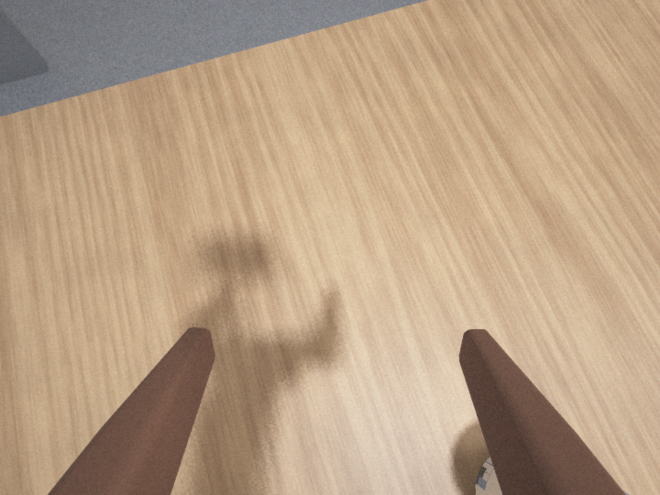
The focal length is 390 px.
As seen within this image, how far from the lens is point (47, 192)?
15.63 inches

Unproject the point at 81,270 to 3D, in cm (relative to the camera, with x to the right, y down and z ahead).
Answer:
(-23.9, 2.2, 37.4)

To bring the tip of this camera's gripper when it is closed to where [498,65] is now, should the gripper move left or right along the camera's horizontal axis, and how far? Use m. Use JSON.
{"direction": "right", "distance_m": 0.190}

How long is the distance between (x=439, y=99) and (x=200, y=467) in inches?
16.91

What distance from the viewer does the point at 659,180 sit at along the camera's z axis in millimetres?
403

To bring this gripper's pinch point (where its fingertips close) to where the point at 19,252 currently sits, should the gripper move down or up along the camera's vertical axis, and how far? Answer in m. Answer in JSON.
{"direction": "up", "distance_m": 0.029}

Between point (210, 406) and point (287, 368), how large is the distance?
2.89 inches

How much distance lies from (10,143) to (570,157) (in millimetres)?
593

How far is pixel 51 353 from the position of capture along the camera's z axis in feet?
1.153

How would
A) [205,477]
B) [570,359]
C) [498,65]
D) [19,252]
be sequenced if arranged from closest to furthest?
[205,477]
[570,359]
[19,252]
[498,65]

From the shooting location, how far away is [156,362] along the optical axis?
1.146ft

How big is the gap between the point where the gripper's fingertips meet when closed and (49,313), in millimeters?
348

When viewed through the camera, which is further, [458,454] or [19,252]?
[19,252]

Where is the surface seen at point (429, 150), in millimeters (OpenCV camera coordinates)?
(105, -102, 412)

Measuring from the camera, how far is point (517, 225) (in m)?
0.388

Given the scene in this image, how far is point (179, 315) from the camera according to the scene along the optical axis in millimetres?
361

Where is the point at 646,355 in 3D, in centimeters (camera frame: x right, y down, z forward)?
(28.7, 9.7, 35.2)

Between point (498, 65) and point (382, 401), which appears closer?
point (382, 401)

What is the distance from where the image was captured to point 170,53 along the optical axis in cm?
125.2

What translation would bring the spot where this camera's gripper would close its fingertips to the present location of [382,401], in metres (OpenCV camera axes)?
(0.044, 0.101, 0.205)

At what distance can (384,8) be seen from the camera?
130.8 centimetres

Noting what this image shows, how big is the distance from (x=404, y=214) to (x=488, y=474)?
0.234 meters

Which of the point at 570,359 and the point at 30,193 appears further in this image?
the point at 30,193

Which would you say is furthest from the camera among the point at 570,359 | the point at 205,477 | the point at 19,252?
the point at 19,252

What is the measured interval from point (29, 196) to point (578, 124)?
58.2cm

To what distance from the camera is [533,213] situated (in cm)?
39.2

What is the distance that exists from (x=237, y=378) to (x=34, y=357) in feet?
0.607
